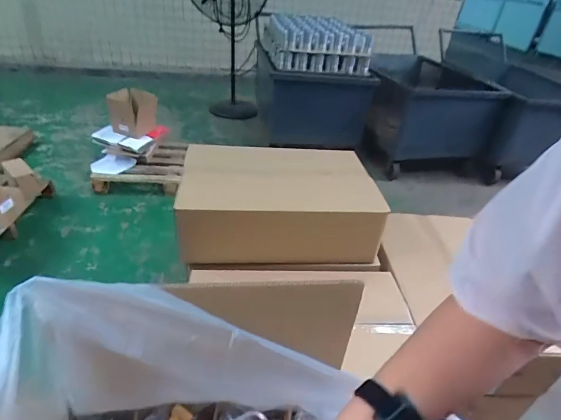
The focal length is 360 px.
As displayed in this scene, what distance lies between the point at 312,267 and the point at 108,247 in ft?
3.87

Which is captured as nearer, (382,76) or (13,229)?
(13,229)

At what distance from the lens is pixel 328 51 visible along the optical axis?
6.698 ft

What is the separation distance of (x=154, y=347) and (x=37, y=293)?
13.8 centimetres

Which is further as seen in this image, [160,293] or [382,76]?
[382,76]

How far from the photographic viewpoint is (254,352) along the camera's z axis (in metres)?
0.38

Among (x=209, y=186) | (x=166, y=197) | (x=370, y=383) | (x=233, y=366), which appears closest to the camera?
(x=370, y=383)

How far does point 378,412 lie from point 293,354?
101 mm

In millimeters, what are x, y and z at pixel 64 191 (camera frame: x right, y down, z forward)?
(-1265, -107, 2117)

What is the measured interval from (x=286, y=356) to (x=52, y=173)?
2.37 meters

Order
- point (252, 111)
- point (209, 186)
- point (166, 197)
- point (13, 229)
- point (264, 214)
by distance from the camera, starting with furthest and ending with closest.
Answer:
point (252, 111) → point (166, 197) → point (13, 229) → point (209, 186) → point (264, 214)

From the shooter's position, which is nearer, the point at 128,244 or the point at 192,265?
the point at 192,265

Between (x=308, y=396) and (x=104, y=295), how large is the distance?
0.24 meters

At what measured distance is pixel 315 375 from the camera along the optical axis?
37.7 cm

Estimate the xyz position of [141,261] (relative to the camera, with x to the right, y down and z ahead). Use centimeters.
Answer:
(-67.6, 25.2, 175.6)

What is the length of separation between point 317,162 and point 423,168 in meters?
1.35

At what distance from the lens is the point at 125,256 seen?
69.00 inches

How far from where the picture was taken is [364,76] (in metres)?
2.12

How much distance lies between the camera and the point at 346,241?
40.53 inches

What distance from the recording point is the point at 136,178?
83.04 inches

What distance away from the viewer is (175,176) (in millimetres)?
2129

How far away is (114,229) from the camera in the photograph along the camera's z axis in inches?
74.50

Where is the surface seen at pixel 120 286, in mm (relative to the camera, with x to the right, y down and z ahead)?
(-172, 82, 388)
